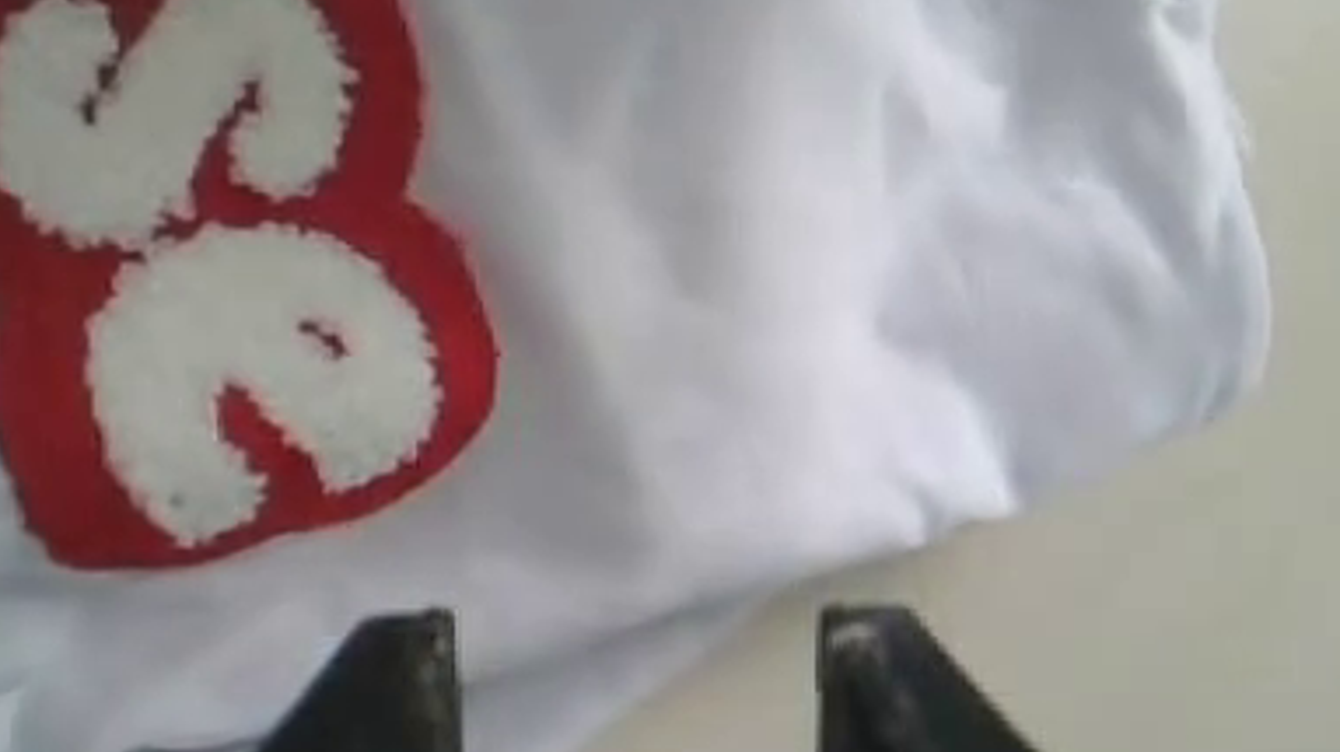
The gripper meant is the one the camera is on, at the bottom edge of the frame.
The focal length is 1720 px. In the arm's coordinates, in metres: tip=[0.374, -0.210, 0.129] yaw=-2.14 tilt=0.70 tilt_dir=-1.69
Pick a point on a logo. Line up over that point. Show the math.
Logo: pixel (155, 113)
Going straight down, the gripper lands at: (74, 487)
Offset right in the picture ≈ 0.011 m
Offset up in the picture ≈ 0.045 m
Picture right, in the arm's axes = (cos(yaw), sin(yaw)) = (cos(-2.14), sin(-2.14)) = (-0.539, -0.842)
Picture up, in the arm's axes = (-sin(yaw), cos(yaw)) = (0.842, -0.539)
Move = offset right × picture right + offset up × picture up = 0.011 × (-0.539, -0.842) + 0.045 × (0.842, -0.539) = (0.032, -0.034) m
Target = tip + move = (0.374, -0.210) + (0.032, -0.034) = (0.406, -0.244) m
Distance to move = √(0.032² + (-0.034)²) = 0.047 m
Lined up before the move (within 0.02 m)? 0.047 ≥ 0.02, so no
